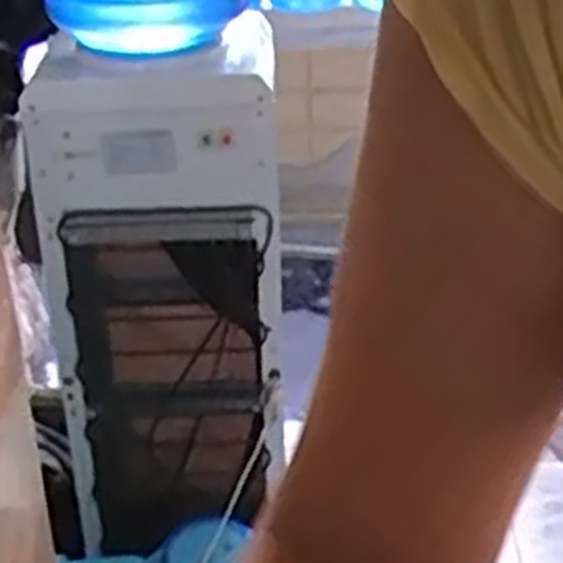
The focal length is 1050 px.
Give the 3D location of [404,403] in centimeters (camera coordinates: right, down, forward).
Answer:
(3.7, 3.6, 31.9)

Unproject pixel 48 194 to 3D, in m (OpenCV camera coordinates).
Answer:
(-0.289, -0.108, 1.292)

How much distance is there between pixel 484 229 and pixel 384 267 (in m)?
0.040

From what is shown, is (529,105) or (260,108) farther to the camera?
(260,108)

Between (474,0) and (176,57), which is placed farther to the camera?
(176,57)

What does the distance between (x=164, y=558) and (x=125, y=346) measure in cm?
28.7

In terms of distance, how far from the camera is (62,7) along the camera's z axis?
123.7 cm

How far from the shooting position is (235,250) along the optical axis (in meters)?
1.355

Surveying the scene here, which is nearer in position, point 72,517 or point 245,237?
point 245,237

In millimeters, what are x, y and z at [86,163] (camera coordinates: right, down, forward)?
(-240, -146, 1281)

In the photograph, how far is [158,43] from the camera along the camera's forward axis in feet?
4.122

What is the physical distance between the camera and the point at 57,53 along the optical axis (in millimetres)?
1372

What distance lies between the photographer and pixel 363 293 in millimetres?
316

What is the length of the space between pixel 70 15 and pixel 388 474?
40.37 inches

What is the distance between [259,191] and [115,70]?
24.3 cm

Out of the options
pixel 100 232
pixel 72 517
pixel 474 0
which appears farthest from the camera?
pixel 72 517

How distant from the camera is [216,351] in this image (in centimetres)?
145.8

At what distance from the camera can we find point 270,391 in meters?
1.446

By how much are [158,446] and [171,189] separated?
48.8 centimetres

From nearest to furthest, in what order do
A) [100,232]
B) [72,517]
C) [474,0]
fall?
[474,0] < [100,232] < [72,517]

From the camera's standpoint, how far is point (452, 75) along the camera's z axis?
254 mm

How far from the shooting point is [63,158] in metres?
1.281

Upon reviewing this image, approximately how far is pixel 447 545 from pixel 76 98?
3.433 ft
